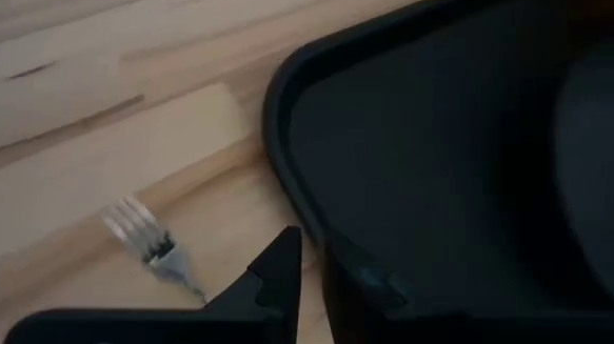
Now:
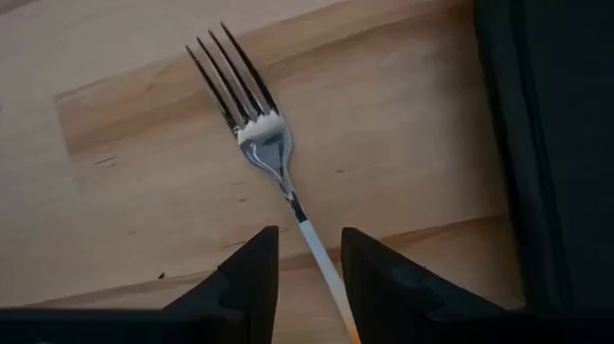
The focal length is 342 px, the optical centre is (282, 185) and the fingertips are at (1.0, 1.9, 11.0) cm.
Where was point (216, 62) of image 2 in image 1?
[129, 217]
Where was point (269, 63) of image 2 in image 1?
[160, 209]
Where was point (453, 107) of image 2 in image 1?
[272, 209]
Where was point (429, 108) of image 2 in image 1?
[260, 213]
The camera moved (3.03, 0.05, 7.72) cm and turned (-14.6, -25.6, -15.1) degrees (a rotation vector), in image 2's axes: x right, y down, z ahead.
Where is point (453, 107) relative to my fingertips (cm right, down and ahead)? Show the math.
In image 1: (272, 209)
Lens distortion: small
Corrected for the turn = (272, 209) rotated by (14.6, 25.6, 15.1) degrees = (439, 137)
Disparity in y = 137 - 107 = 30 px
Pixels from centre = 137 - 185 = -48 px
Depth = (focal length * move down - pixels from centre * move ahead) / disparity = (342 * 0.05 - (-48) * 7.72) / 30 = (17.1 - (-370.56)) / 30 = 387.66 / 30 = 12.9 cm
Right of the camera = (x - centre x) * depth / focal length = (453 - 282) * 12.9 / 342 = 6.5 cm
Down from the camera = (y - centre y) * depth / focal length = (107 - 185) * 12.9 / 342 = -2.9 cm
From the fingertips = (right, down, depth) - fingertips = (6.5, -2.9, 12.9) - (1.0, 1.9, 11.0) = (5.5, -4.8, 1.9) cm
Between the fingers? no
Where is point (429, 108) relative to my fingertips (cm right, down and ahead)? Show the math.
In image 1: (260, 213)
Lens distortion: small
Corrected for the turn = (260, 213) rotated by (14.6, 25.6, 15.1) degrees = (424, 138)
Disparity in y = 138 - 108 = 30 px
Pixels from centre = 138 - 185 = -47 px
Depth = (focal length * move down - pixels from centre * move ahead) / disparity = (342 * 0.05 - (-47) * 7.72) / 30 = (17.1 - (-362.84)) / 30 = 379.94 / 30 = 12.7 cm
Right of the camera = (x - centre x) * depth / focal length = (429 - 282) * 12.7 / 342 = 5.5 cm
Down from the camera = (y - centre y) * depth / focal length = (108 - 185) * 12.7 / 342 = -2.9 cm
From the fingertips = (right, down, depth) - fingertips = (5.5, -2.9, 12.7) - (1.0, 1.9, 11.0) = (4.5, -4.8, 1.7) cm
Between the fingers? no
